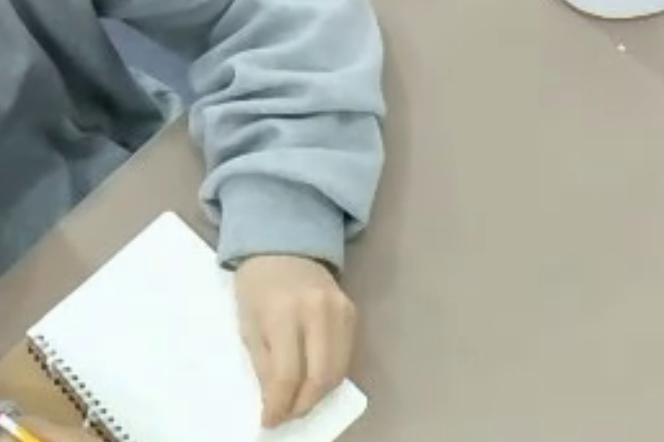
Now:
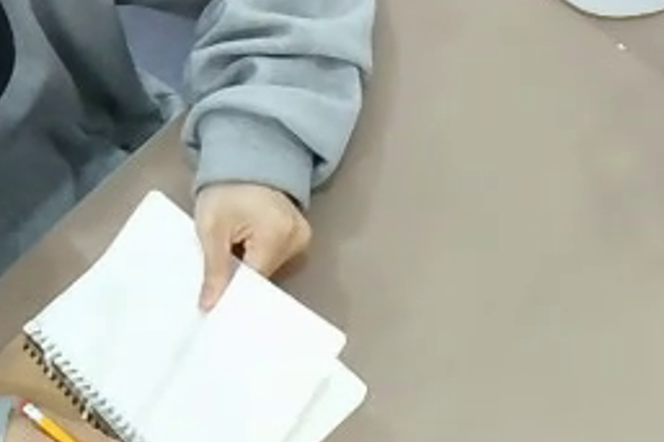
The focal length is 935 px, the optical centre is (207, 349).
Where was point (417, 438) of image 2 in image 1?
[417, 439]
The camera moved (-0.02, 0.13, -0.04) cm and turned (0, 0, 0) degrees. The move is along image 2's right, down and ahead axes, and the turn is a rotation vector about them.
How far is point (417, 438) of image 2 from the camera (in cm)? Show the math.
In image 1: (417, 439)
Lens distortion: small
With the camera's turn undone = (417, 439) rotated by (0, 0, 0) degrees = (417, 439)
Shift in y = 439 − 438 = 1 px, too small to triangulate
Depth ≈ 60.0 cm
